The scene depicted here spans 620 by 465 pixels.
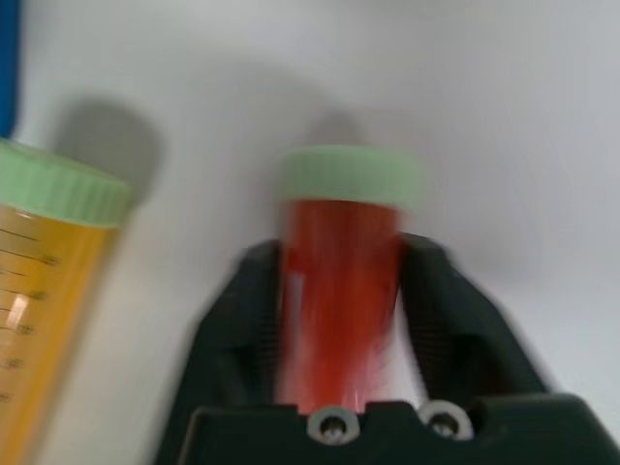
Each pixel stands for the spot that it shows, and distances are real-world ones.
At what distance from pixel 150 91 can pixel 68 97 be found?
0.99 inches

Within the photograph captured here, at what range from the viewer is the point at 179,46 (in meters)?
0.109

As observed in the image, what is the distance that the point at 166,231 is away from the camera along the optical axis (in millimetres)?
110

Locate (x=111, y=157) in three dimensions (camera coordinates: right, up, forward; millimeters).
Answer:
(-57, 22, 111)

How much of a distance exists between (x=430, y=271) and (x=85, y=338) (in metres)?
0.101

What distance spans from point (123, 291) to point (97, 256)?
0.047ft

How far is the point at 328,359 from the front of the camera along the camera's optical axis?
0.301ft

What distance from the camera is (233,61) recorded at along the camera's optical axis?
108 millimetres

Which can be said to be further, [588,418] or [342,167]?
[342,167]

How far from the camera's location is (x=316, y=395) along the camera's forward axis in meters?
0.095

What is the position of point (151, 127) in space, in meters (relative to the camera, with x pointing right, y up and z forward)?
(-0.045, 0.030, 0.110)

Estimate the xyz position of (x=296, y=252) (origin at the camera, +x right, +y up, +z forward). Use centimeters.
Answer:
(-0.2, -0.5, 9.3)

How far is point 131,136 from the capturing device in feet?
0.362

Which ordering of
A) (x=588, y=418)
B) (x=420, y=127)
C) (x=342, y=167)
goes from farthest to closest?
(x=420, y=127), (x=342, y=167), (x=588, y=418)

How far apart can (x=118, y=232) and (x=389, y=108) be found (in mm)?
85

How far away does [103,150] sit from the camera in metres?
0.111

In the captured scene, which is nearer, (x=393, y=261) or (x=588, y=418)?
(x=588, y=418)

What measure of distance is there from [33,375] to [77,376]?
0.015 m

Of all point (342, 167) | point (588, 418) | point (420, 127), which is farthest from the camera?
point (420, 127)

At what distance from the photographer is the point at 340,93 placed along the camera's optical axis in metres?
0.107

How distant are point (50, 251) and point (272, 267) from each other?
5.6cm

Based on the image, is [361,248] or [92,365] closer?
[361,248]

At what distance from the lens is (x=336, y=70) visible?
107mm
